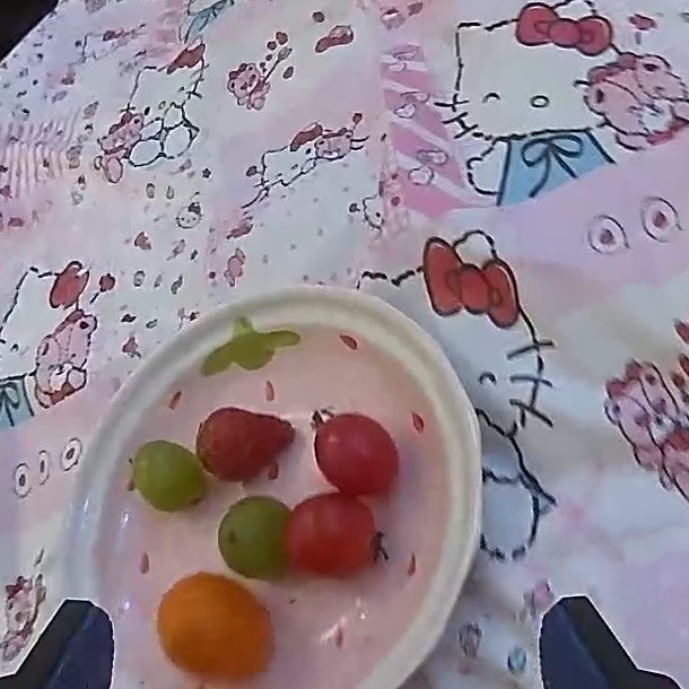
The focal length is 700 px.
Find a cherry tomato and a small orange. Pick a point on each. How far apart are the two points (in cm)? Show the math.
Cherry tomato: at (356, 453), depth ≈ 25.2 cm
Small orange: at (212, 621), depth ≈ 24.5 cm
Offset across the image ≈ 8.1 cm
Depth offset = 25.2 - 24.5 = 0.7 cm
Straight-line distance = √(offset across the image² + depth offset²) = √(8.1² + 0.7²) = 8.1 cm
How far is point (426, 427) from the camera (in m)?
0.26
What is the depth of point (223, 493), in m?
0.30
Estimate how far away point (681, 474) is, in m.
0.20
